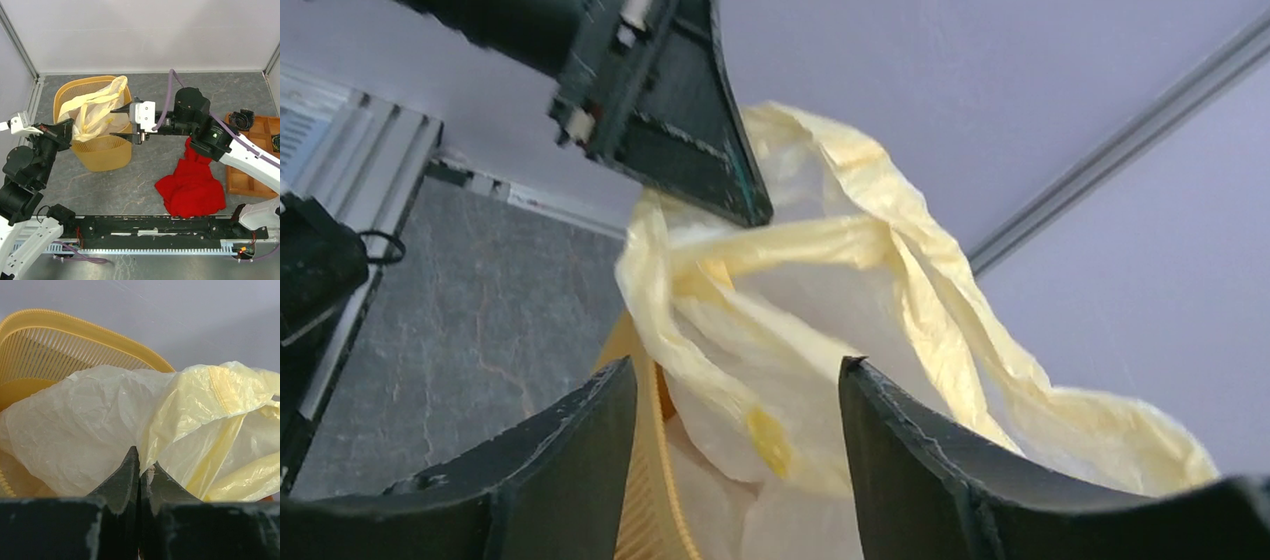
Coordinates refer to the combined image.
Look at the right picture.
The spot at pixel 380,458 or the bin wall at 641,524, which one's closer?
bin wall at 641,524
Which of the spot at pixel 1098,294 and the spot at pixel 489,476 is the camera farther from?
spot at pixel 1098,294
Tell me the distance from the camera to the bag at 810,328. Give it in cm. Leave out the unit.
22.1
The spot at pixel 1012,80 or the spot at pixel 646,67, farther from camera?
spot at pixel 1012,80
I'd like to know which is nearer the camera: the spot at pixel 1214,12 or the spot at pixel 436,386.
spot at pixel 436,386
